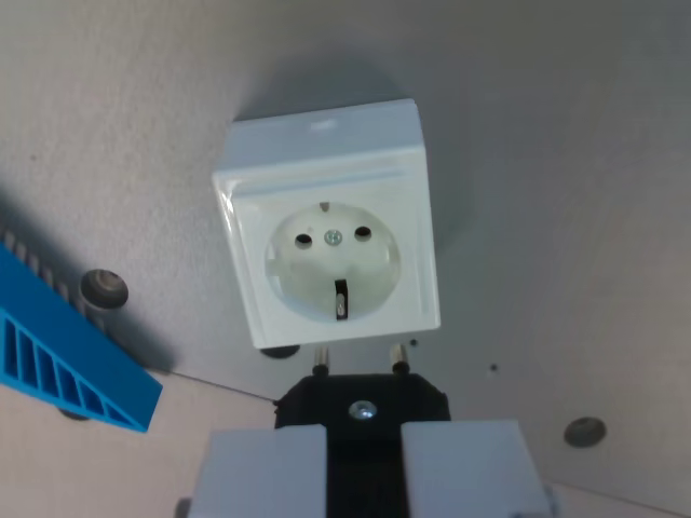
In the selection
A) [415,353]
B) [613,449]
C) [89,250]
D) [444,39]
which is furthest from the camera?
[613,449]

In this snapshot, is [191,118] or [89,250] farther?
[89,250]

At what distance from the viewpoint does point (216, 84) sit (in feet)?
0.717

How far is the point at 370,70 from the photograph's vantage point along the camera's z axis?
0.706 ft

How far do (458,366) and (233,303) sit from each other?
96 mm

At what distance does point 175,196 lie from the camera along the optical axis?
0.238 m

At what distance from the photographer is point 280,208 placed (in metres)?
0.184

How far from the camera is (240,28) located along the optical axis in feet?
0.690

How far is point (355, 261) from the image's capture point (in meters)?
0.210

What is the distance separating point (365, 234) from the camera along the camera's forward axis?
0.210 metres

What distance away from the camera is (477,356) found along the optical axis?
0.270 meters

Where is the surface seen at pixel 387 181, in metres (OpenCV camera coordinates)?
(0.010, -0.023, 0.180)

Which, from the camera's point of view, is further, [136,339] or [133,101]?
[136,339]

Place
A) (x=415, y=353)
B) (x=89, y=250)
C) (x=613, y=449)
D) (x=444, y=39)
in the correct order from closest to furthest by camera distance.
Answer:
(x=444, y=39)
(x=89, y=250)
(x=415, y=353)
(x=613, y=449)

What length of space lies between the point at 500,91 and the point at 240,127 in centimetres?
8.7

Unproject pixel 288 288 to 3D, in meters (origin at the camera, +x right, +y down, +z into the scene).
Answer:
(-0.019, 0.007, 0.202)

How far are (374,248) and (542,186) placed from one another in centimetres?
7.0

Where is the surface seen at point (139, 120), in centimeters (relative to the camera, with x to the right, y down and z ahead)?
(-7.2, -5.0, 22.5)

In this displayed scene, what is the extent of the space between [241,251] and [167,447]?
14.4cm

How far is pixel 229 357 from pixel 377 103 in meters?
0.122

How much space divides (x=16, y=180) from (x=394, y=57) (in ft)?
0.463

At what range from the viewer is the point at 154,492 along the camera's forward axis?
1.016 ft

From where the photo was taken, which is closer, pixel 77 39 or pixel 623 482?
pixel 77 39
